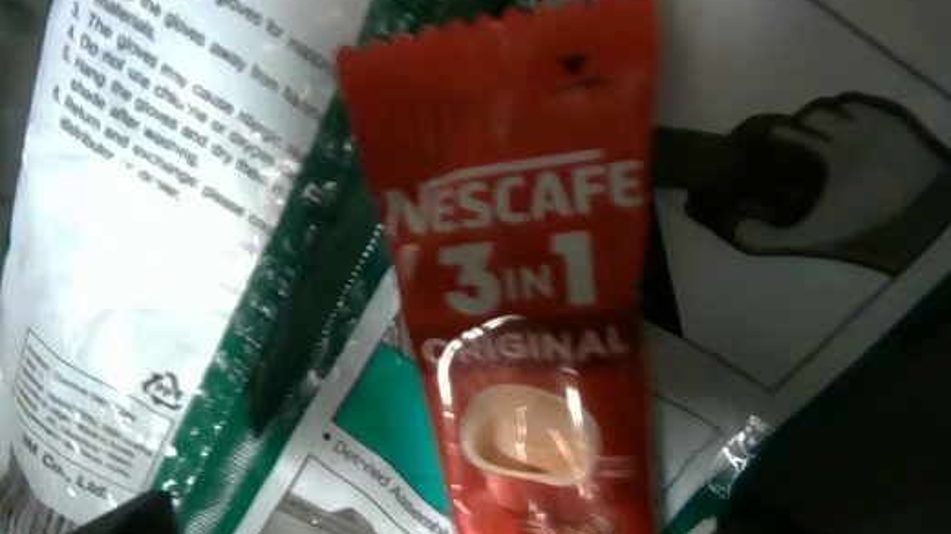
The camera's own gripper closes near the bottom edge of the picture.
jaw tip to the packet at (498,105) distance: 64 millimeters
